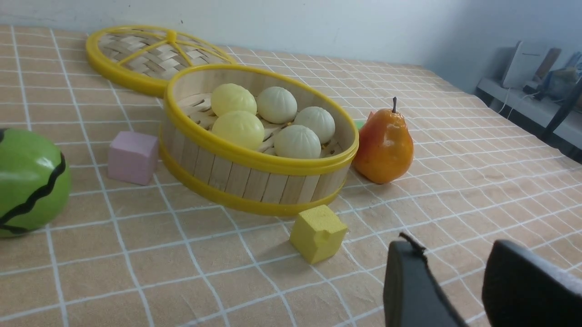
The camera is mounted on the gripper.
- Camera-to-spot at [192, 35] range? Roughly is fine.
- 74cm
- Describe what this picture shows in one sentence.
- A round steamer-style basket holding bun-like pieces sits on a table with its lid behind it, surrounded by a green striped object, a purple block, a yellow block and an orange-red pear-shaped object, with dark gripper fingers at the bottom edge.
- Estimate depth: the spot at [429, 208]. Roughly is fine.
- 51cm
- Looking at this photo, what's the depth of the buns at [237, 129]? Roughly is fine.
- 41cm
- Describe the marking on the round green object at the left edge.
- It has dark, jagged stripes like a watermelon.
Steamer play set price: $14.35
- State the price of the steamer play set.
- $14.35
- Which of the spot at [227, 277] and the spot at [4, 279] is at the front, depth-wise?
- the spot at [4, 279]
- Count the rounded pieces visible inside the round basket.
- Five pieces
